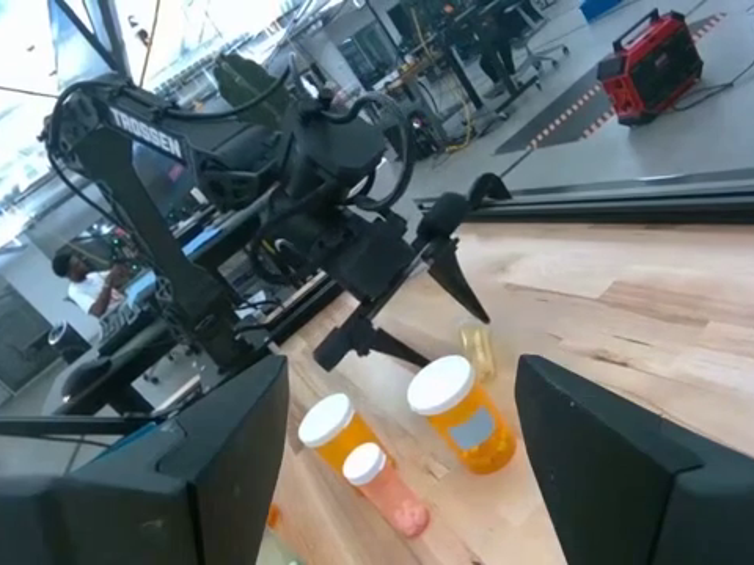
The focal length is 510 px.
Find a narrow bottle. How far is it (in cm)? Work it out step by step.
Pixel: (373, 476)
Opposite edges: (374, 504), (401, 478)
Size in the image = √((401 - 374)² + (504 - 478)²) = 37 px
True size ≈ 2.3 cm
Depth = focal length × true size / size in the image = 510 × 2.3 / 37 = 31.7 cm
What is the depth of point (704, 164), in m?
2.152
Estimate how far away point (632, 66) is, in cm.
269.9
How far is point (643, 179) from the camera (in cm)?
236.3
